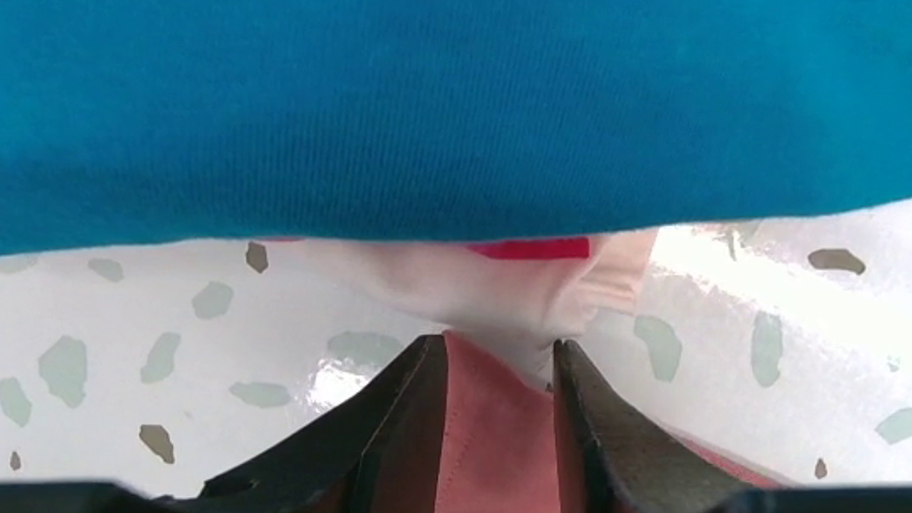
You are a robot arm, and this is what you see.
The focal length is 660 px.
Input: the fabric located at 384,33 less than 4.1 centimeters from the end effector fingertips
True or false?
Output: false
